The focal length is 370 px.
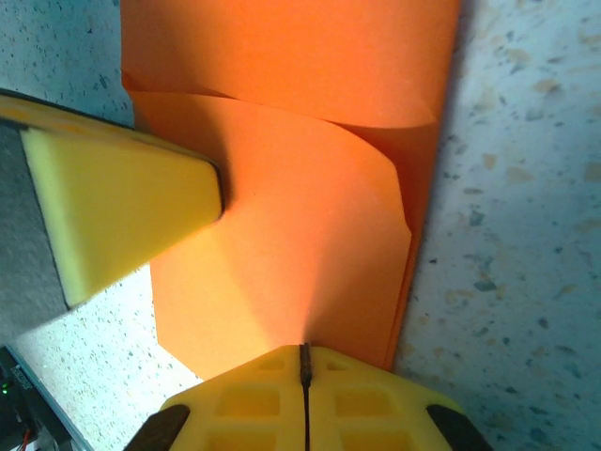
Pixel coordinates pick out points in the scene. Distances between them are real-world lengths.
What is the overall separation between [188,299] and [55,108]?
6.7 cm

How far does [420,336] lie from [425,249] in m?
0.018

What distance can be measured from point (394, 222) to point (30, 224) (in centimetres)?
6.7

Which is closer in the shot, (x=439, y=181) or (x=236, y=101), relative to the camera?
(x=439, y=181)

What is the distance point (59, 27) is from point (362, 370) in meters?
0.154

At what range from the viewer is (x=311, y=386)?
68mm

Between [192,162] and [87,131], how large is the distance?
0.073 ft

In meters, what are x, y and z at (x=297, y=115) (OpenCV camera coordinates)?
(-0.001, -0.023, 0.075)

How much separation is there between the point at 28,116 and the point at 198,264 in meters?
0.057

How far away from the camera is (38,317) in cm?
7.3

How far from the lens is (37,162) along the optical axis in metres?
0.064

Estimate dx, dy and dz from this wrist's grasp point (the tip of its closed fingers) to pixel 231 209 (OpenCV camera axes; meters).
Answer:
(-0.020, -0.040, 0.002)

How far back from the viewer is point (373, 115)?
6.4 cm

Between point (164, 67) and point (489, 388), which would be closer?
point (489, 388)

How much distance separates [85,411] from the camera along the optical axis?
10.05 inches

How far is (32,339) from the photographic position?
307 millimetres

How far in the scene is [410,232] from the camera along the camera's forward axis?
0.218 feet

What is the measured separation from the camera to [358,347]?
81 mm

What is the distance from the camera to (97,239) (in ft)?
0.236

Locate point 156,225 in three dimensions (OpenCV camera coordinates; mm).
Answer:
(-32, -1, 81)

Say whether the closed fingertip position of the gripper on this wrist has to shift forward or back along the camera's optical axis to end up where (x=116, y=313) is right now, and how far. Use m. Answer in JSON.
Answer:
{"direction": "forward", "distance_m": 0.077}

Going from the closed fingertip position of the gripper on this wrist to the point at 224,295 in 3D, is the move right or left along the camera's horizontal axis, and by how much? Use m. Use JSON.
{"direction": "left", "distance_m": 0.024}

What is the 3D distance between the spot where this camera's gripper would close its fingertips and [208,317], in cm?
4.1

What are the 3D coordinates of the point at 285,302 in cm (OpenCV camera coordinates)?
(-0.4, 1.8, 9.2)
